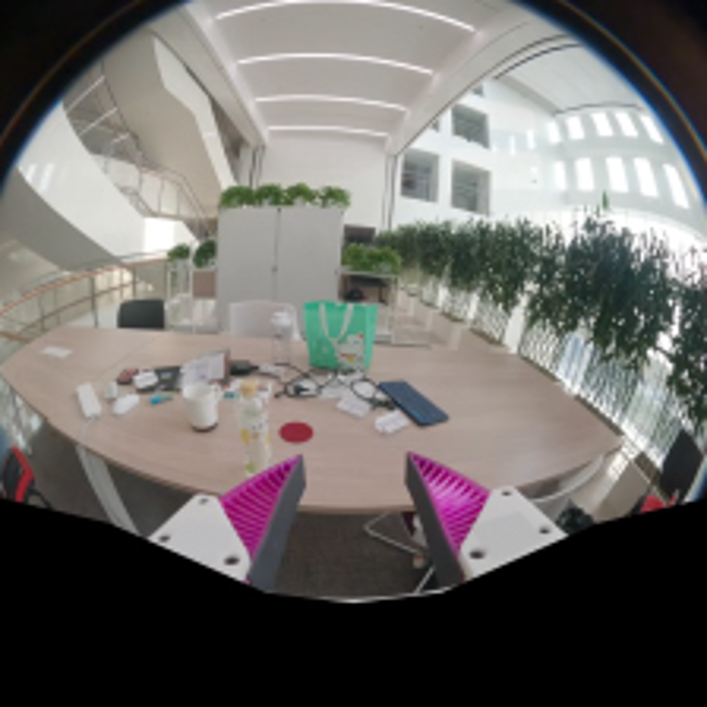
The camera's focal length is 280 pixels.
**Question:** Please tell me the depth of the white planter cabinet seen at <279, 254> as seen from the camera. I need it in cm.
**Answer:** 306.3 cm

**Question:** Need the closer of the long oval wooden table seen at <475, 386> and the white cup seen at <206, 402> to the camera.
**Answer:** the white cup

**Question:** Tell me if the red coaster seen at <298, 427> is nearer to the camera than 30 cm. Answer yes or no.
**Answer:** no

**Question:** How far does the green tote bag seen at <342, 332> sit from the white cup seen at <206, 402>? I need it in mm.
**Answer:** 551 mm

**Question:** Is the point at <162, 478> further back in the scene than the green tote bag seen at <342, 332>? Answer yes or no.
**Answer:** no

